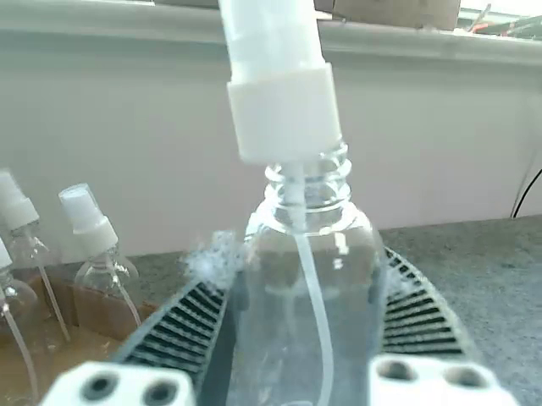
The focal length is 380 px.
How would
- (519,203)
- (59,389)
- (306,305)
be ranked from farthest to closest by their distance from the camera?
1. (519,203)
2. (306,305)
3. (59,389)

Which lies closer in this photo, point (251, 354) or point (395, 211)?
point (251, 354)

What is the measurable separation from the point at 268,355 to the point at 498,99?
563mm

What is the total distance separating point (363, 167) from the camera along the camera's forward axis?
20.07 inches

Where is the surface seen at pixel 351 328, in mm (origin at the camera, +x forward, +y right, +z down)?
(103, 22, 34)

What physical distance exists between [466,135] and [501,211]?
0.161 m

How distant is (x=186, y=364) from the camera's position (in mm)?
88

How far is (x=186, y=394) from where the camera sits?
73mm

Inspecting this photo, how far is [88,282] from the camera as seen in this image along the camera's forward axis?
246mm

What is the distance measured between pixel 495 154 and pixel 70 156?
569 millimetres

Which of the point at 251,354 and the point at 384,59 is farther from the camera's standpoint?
the point at 384,59

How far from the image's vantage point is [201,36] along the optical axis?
37.4cm

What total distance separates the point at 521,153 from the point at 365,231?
60.6cm

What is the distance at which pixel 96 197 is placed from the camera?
0.418 metres

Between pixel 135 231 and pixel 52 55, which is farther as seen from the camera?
pixel 135 231

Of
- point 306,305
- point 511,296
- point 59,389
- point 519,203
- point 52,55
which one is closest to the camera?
point 59,389

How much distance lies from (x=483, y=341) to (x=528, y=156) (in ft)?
1.257

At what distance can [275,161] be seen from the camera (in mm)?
86

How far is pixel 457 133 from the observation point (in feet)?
1.762

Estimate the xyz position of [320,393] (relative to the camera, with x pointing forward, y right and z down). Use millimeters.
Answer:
(109, 14, 55)

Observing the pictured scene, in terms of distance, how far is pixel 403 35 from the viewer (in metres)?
0.434

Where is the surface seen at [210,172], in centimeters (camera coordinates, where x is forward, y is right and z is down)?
(44.8, -7.1, -3.5)

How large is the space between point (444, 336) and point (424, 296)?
0.044 ft
